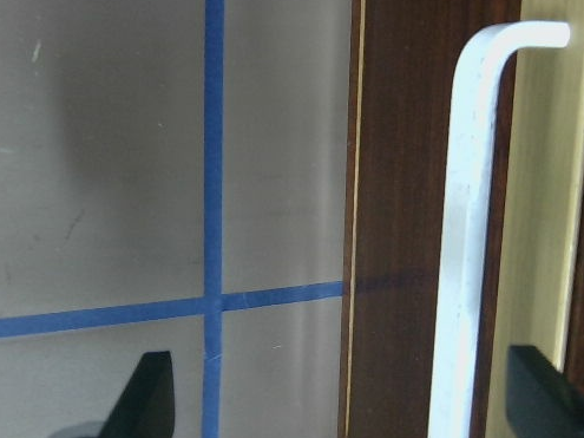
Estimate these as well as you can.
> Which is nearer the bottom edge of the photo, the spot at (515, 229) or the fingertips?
The fingertips.
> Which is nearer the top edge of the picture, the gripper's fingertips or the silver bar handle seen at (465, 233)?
The silver bar handle seen at (465, 233).
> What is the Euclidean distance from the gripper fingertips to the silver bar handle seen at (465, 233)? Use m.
0.054 m.
